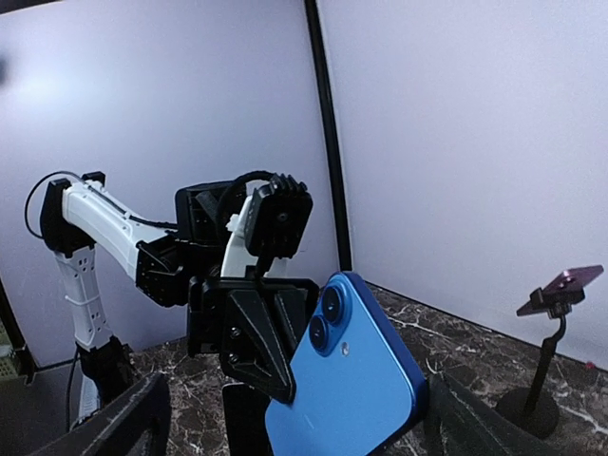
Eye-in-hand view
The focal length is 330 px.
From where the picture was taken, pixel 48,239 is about 16.2 in away.
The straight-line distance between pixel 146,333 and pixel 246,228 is 28.9 in.
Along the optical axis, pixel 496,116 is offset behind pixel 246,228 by 12.3 in.
